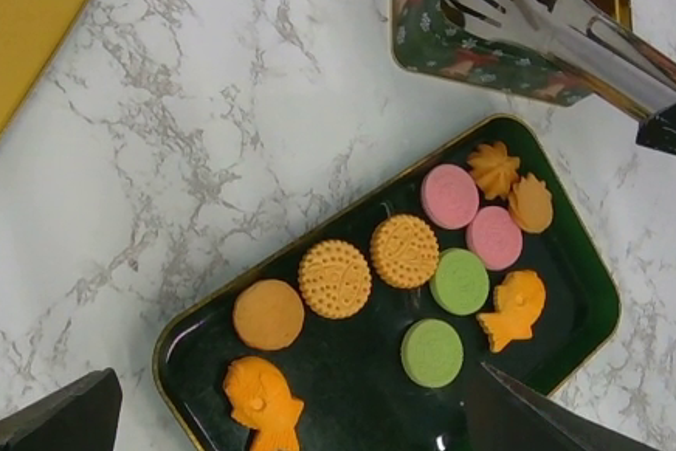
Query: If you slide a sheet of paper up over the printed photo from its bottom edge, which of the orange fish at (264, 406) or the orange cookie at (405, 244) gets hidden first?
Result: The orange fish
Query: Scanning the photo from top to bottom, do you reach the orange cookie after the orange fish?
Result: No
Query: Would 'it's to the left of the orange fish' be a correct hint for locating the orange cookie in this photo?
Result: No
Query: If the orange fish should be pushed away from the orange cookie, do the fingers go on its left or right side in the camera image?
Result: Right
